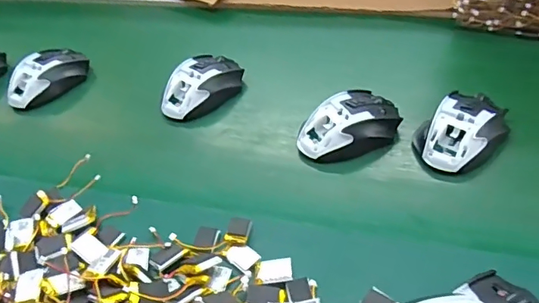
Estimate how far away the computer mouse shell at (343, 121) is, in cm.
52.4
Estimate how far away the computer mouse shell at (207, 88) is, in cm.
60.2
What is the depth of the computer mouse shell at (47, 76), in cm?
65.5
